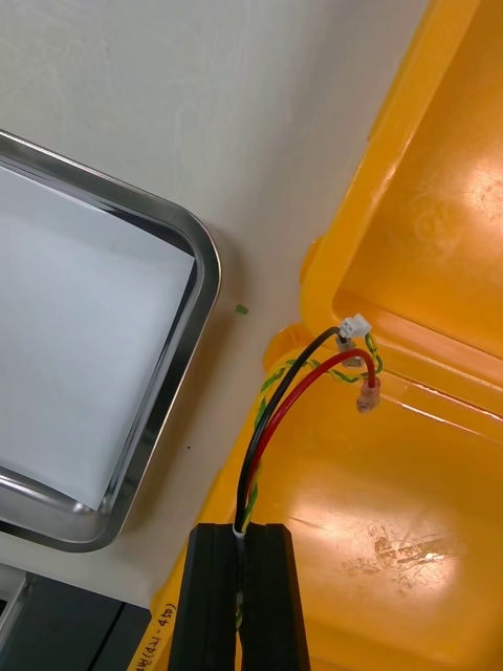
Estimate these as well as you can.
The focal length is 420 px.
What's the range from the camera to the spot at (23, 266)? That's 25.8 cm.
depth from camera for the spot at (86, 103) Roughly 23.0 cm.
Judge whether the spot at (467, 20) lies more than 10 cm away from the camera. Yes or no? yes
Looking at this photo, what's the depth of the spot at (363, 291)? It's 26.0 cm away.
